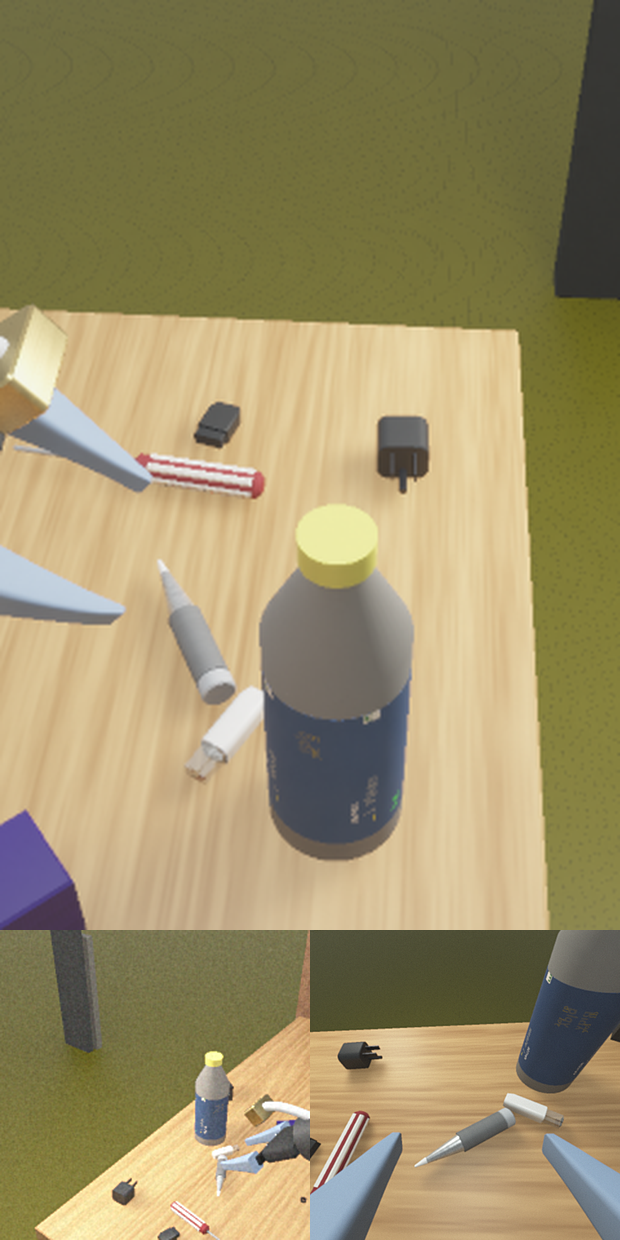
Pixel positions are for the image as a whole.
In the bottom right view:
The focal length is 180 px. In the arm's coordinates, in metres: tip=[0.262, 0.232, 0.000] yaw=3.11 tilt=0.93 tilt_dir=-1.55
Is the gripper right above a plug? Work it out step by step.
Plug: at (533, 1110)
Spot straight below the gripper: (471, 1168)
Gap right in the picture ≈ 0.059 m
Gap up in the picture ≈ 0.045 m
Picture right, in the arm's axes = (cos(yaw), sin(yaw)) = (cos(3.11), sin(3.11)) = (-1.000, 0.032)
Picture up, in the arm's axes = (-sin(yaw), cos(yaw)) = (-0.032, -1.000)
Move = gap right · picture right + gap up · picture up = 0.059 · (-1.000, 0.032) + 0.045 · (-0.032, -1.000) = (-0.060, -0.043) m
New position = tip + move = (0.262, 0.232) + (-0.060, -0.043) = (0.202, 0.189) m
Length of the move = √((-0.060)² + (-0.043)²) = 0.074 m
Lined up (within 0.02 m)? 0.074 ≥ 0.02, so no
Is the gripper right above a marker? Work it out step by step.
Marker: at (472, 1135)
Spot straight below the gripper: (471, 1168)
Gap right in the picture ≈ 0.002 m
Gap up in the picture ≈ 0.022 m
Picture right, in the arm's axes = (cos(yaw), sin(yaw)) = (cos(3.11), sin(3.11)) = (-1.000, 0.032)
Picture up, in the arm's axes = (-sin(yaw), cos(yaw)) = (-0.032, -1.000)
Move = gap right · picture right + gap up · picture up = 0.002 · (-1.000, 0.032) + 0.022 · (-0.032, -1.000) = (-0.003, -0.022) m
New position = tip + move = (0.262, 0.232) + (-0.003, -0.022) = (0.259, 0.210) m
Length of the move = √((-0.003)² + (-0.022)²) = 0.022 m
Lined up (within 0.02 m)? 0.022 ≥ 0.02, so no
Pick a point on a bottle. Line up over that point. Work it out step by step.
Bottle: at (582, 993)
Spot straight below the gripper: (471, 1168)
Gap right in the picture ≈ 0.070 m
Gap up in the picture ≈ 0.077 m
Picture right, in the arm's axes = (cos(yaw), sin(yaw)) = (cos(3.11), sin(3.11)) = (-1.000, 0.032)
Picture up, in the arm's axes = (-sin(yaw), cos(yaw)) = (-0.032, -1.000)
Move = gap right · picture right + gap up · picture up = 0.070 · (-1.000, 0.032) + 0.077 · (-0.032, -1.000) = (-0.072, -0.075) m
New position = tip + move = (0.262, 0.232) + (-0.072, -0.075) = (0.190, 0.157) m
Length of the move = √((-0.072)² + (-0.075)²) = 0.104 m
Already lined up (within 0.02 m)? 0.104 ≥ 0.02, so no
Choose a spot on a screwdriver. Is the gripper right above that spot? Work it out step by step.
Screwdriver: at (344, 1148)
Spot straight below the gripper: (471, 1168)
Gap right in the picture ≈ -0.108 m
Gap up in the picture ≈ 0.013 m
Picture right, in the arm's axes = (cos(yaw), sin(yaw)) = (cos(3.11), sin(3.11)) = (-1.000, 0.032)
Picture up, in the arm's axes = (-sin(yaw), cos(yaw)) = (-0.032, -1.000)
Move = gap right · picture right + gap up · picture up = -0.108 · (-1.000, 0.032) + 0.013 · (-0.032, -1.000) = (0.108, -0.016) m
New position = tip + move = (0.262, 0.232) + (0.108, -0.016) = (0.370, 0.216) m
Length of the move = √(0.108² + (-0.016)²) = 0.109 m
Lined up (within 0.02 m)? 0.109 ≥ 0.02, so no
